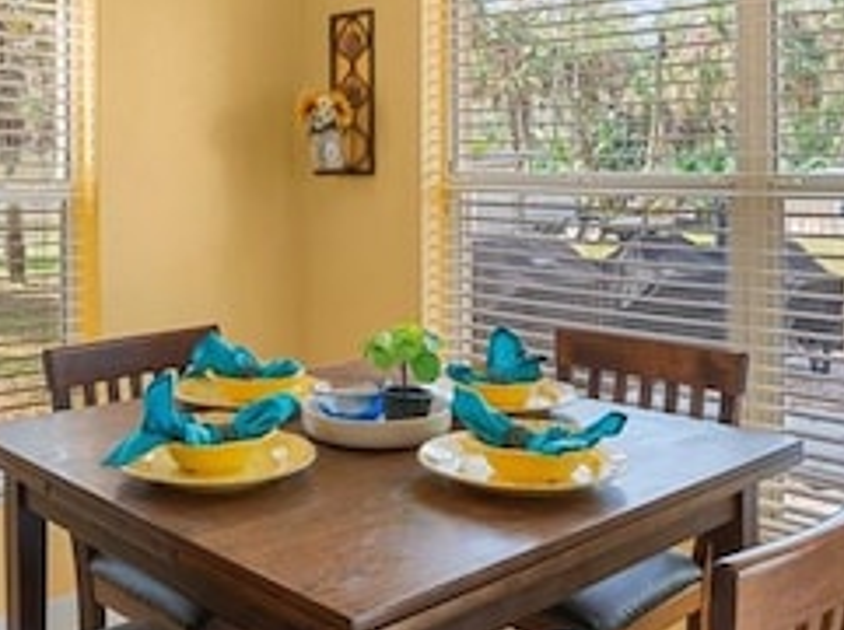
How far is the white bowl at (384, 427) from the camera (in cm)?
165.7
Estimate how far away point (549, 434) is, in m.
1.474
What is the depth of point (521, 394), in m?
1.737
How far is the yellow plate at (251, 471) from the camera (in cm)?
141.6
